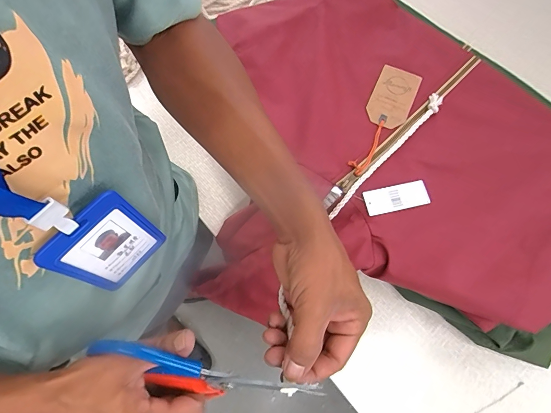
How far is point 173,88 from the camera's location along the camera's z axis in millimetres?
302

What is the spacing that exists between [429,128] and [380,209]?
14.4cm

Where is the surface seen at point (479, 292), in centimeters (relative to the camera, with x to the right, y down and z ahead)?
(23.3, 9.8, 38.4)

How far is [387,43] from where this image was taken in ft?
1.658

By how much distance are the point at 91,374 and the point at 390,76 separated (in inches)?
19.64

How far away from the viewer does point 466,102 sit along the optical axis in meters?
0.472

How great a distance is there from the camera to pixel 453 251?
0.398 m

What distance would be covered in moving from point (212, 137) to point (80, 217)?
0.418ft

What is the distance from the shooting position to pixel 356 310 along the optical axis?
0.264 metres

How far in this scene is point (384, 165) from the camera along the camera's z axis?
44.7 centimetres

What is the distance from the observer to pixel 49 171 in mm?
199

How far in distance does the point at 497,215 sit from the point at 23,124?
1.539ft

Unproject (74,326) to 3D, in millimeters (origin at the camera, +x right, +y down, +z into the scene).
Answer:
(-179, 107, 299)

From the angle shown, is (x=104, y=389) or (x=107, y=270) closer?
(x=104, y=389)

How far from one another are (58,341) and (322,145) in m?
0.357

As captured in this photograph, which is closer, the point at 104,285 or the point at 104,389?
the point at 104,389

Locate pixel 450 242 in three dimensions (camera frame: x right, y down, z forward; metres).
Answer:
(0.209, 0.043, 0.401)

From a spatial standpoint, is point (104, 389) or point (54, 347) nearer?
point (104, 389)

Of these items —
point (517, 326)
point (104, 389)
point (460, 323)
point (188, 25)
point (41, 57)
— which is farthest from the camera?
point (460, 323)

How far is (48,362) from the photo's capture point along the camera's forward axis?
0.963ft

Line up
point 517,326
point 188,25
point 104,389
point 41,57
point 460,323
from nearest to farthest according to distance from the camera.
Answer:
point 41,57 → point 104,389 → point 188,25 → point 517,326 → point 460,323

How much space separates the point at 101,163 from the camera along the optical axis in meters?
0.232

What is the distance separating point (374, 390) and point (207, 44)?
450 mm
